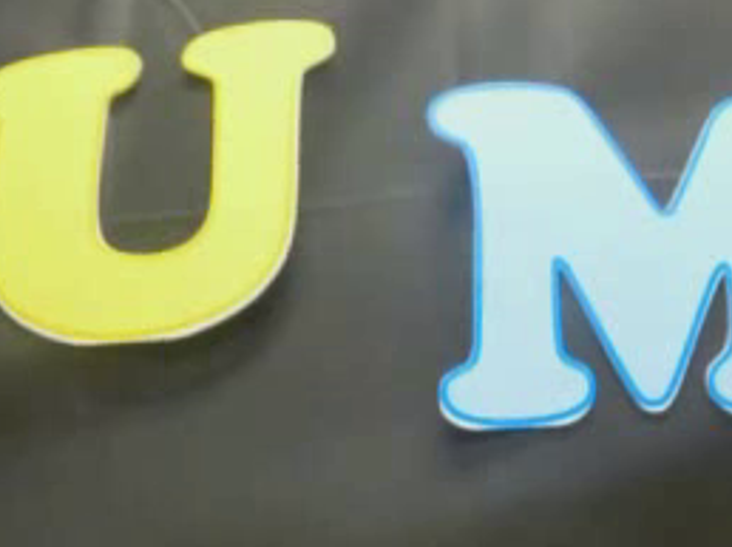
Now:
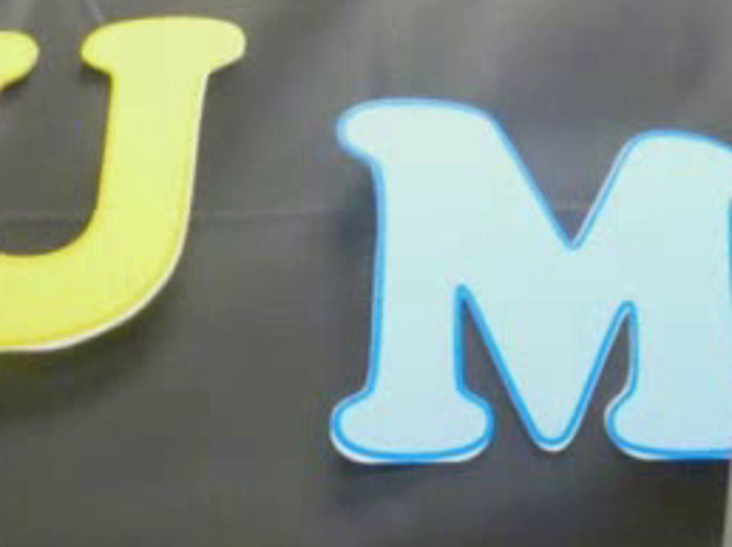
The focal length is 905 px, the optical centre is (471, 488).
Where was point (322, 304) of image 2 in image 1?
[427, 282]
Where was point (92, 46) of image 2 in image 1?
[191, 54]
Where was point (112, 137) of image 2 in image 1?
[219, 138]
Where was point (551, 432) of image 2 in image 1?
[653, 394]
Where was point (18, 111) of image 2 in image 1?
[129, 120]
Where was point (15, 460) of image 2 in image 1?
[150, 441]
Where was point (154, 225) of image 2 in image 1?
[265, 217]
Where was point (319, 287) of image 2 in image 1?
[424, 266]
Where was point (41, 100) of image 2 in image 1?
[149, 108]
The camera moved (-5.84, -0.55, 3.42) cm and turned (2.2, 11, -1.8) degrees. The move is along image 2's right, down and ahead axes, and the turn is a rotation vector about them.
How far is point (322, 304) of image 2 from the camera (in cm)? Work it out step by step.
Match in image 1: (427, 282)
Lens distortion: too large to triangulate
Estimated depth: about 77.2 cm
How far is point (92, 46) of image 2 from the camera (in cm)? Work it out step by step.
Match in image 1: (191, 54)
Lens distortion: too large to triangulate
Estimated depth: about 71.6 cm
